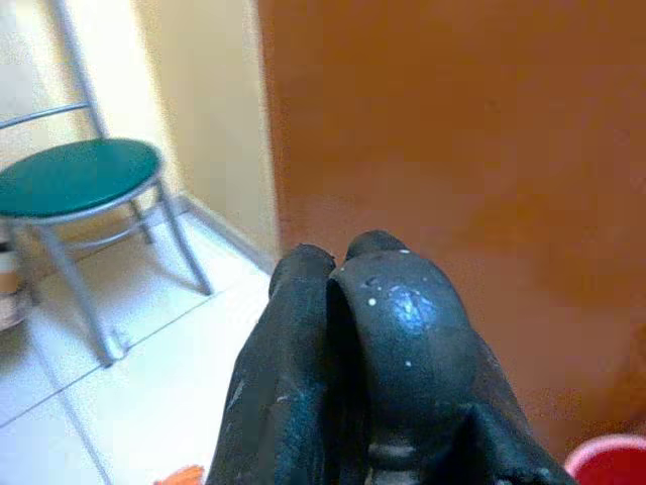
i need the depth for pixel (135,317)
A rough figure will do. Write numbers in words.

Forty-two inches

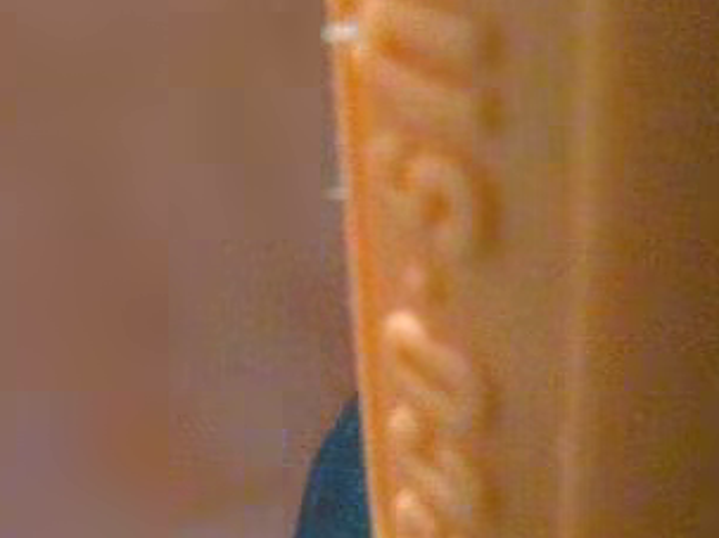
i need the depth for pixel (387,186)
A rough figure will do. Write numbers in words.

Two inches

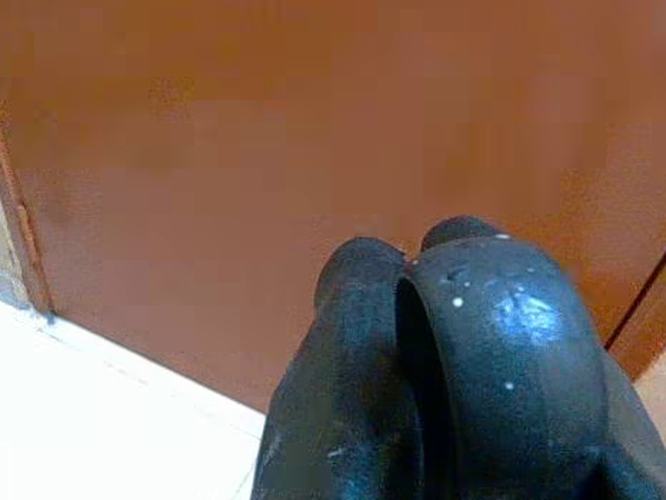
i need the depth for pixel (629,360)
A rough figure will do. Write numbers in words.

Twenty inches

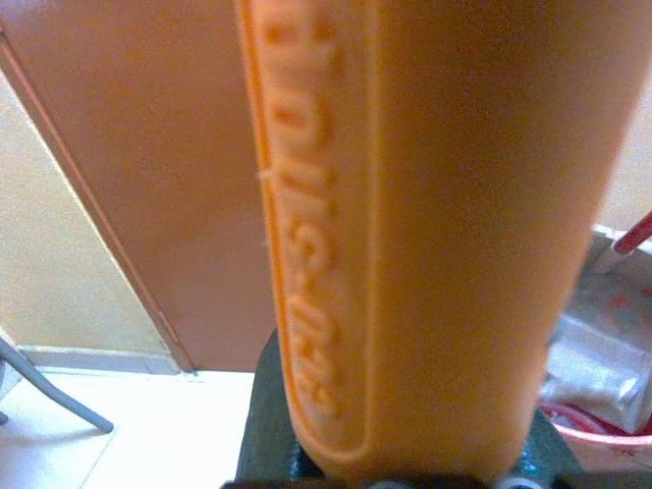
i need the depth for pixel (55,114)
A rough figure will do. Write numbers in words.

Twenty-six inches

